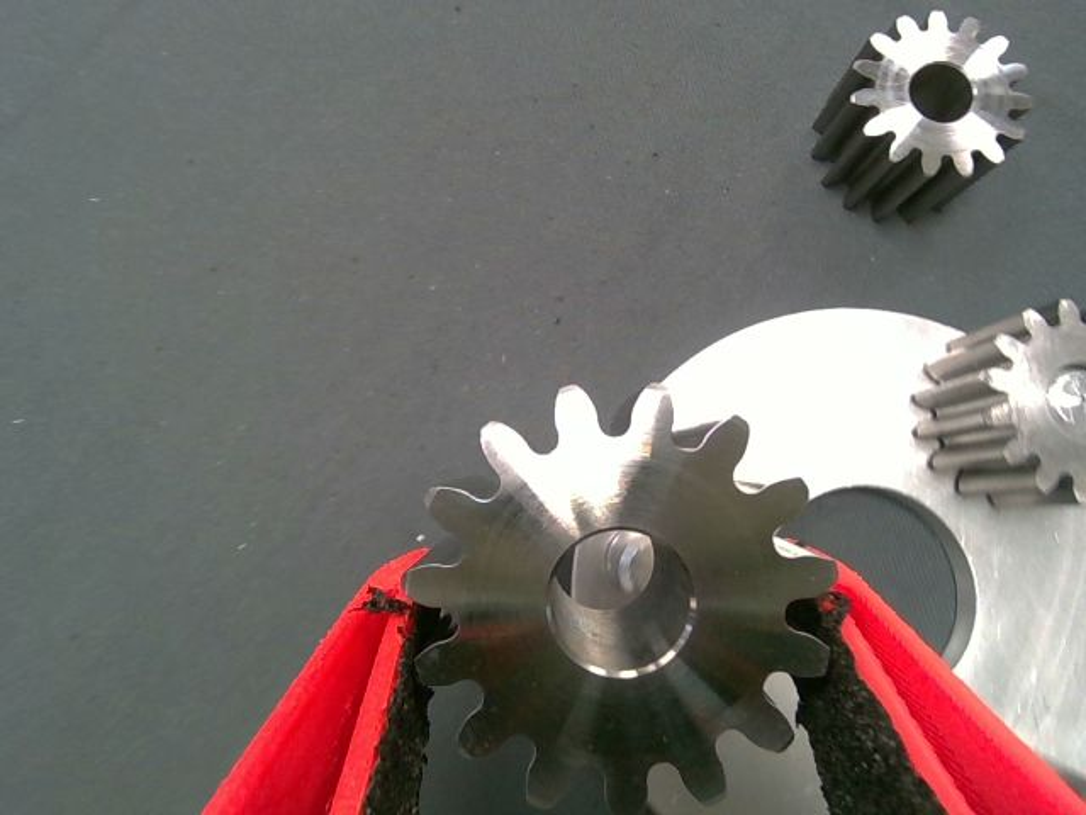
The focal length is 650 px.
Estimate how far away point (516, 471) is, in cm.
7.3
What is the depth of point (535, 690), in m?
0.072
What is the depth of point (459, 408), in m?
0.162
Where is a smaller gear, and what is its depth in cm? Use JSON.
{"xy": [1005, 403], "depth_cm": 12.9}
